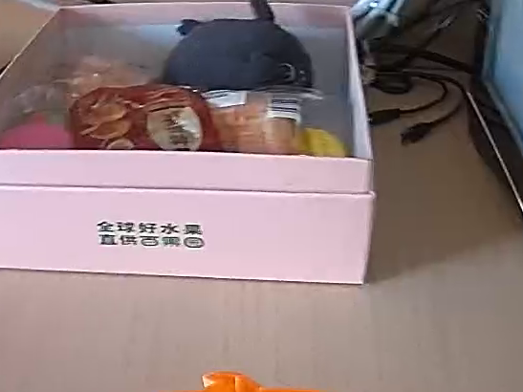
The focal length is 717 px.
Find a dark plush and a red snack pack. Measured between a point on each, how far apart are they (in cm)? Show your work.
Dark plush: pixel (235, 51), depth ≈ 39.4 cm
Red snack pack: pixel (144, 118), depth ≈ 36.1 cm
Gap in the image plane ≈ 6.6 cm
Depth gap = 39.4 - 36.1 = 3.3 cm
Distance = √(gap in the image plane² + depth gap²) = √(6.6² + 3.3²) = 7.4 cm
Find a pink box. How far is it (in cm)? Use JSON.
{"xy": [162, 222], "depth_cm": 31.8}
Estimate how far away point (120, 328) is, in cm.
31.7
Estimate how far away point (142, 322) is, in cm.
31.9
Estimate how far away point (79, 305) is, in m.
0.33
